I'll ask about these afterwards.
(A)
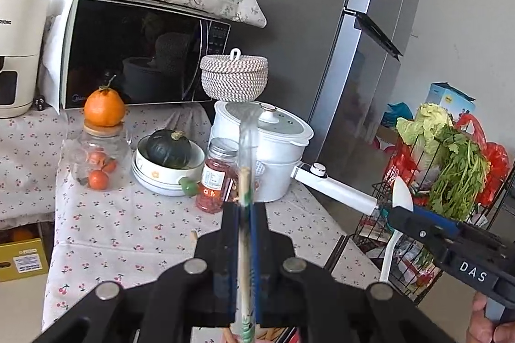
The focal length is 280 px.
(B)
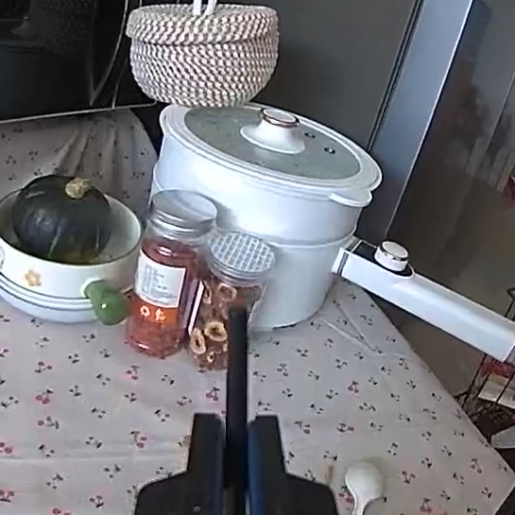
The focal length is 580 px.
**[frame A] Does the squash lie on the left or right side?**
Left

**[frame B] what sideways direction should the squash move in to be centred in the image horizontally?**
Right

